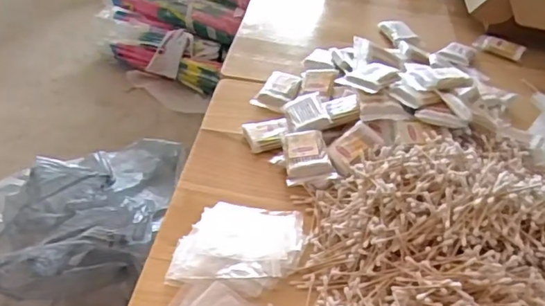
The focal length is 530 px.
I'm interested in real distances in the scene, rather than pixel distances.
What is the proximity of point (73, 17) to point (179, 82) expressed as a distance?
0.636 metres

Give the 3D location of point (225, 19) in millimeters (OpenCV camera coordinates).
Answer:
(-146, -410, 1627)

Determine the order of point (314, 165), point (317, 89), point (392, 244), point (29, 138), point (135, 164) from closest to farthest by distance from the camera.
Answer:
point (392, 244)
point (314, 165)
point (317, 89)
point (135, 164)
point (29, 138)

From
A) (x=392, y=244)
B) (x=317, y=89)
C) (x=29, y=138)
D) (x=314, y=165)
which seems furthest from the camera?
(x=29, y=138)

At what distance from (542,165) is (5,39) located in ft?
6.100

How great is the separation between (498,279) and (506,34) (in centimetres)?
67.9

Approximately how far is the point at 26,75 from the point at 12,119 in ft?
0.915

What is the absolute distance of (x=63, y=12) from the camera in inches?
79.71

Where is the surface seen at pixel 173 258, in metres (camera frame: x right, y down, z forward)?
(-0.110, 0.117, 0.588)

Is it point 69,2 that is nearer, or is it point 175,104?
point 175,104

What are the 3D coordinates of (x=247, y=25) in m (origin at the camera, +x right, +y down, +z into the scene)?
(-0.048, -0.243, 1.012)

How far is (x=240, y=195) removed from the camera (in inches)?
26.82

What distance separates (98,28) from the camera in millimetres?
1875

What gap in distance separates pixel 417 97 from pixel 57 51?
1.517 m

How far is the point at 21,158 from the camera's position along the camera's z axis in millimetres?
1377

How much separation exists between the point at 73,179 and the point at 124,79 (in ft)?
2.377

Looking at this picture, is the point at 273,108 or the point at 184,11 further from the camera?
the point at 184,11

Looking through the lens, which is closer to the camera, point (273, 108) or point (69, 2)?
point (273, 108)

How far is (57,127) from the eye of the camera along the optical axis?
4.862ft

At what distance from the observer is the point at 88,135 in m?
1.490

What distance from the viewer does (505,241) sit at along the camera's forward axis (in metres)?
0.551

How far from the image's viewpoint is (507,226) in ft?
1.803

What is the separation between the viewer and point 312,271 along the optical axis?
58.7cm
